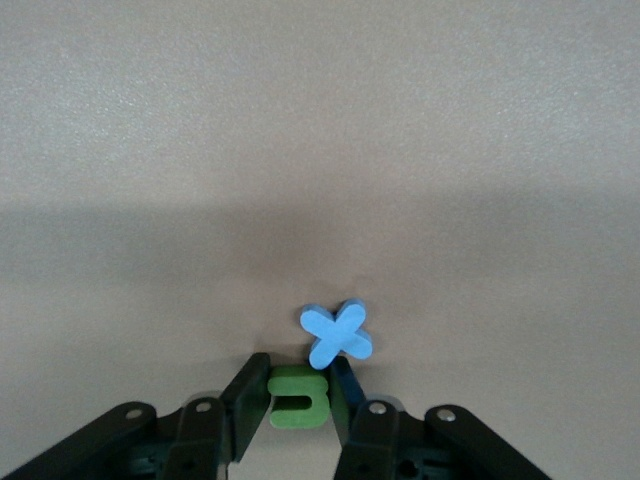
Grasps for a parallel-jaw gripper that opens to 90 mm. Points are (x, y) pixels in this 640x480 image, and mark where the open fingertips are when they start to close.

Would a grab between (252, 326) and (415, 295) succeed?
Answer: Yes

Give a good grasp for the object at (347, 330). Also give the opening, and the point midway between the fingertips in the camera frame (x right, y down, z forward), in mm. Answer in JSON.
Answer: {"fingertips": [[278, 336], [394, 315]], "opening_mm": 45, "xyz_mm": [5, 31, 147]}

